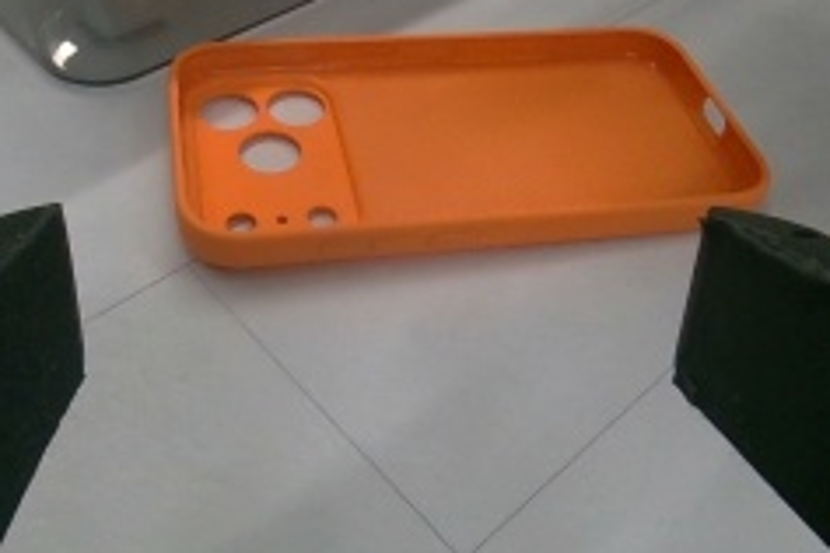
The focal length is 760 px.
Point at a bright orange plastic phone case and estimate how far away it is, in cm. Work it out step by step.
Location: (365, 148)
Edge pixels: (177, 156), (744, 134)
Apparent span = √((744 - 177)² + (156 - 134)²) = 567 px
Physical span ≈ 15.5 cm
Distance = focal length × physical span / apparent span = 760 × 15.5 / 567 = 20.8 cm
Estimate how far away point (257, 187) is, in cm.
19.4
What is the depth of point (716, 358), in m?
0.09
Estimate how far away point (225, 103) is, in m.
0.21
